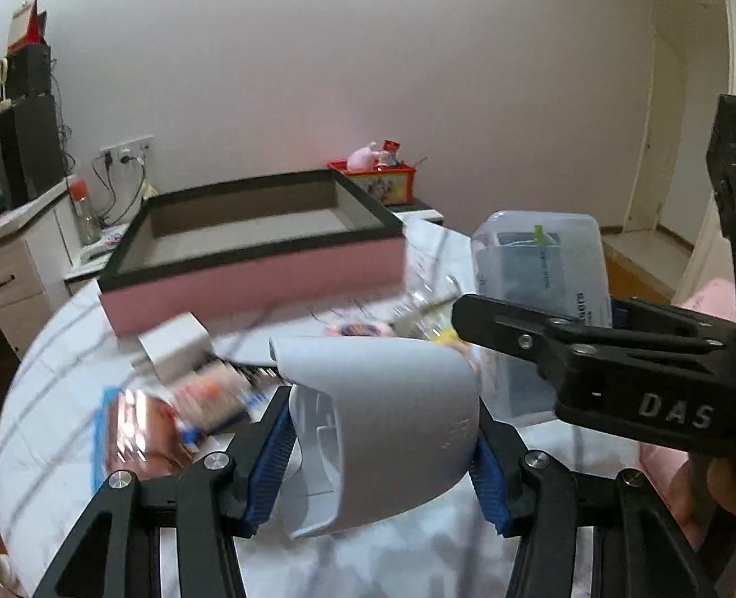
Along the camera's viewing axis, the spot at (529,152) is 1.73 m out.
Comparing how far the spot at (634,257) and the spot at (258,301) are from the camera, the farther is the spot at (634,257).
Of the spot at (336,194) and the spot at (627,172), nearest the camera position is the spot at (336,194).
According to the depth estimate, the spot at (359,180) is 1.28 m from the camera.
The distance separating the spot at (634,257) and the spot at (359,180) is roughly 2.22 m.
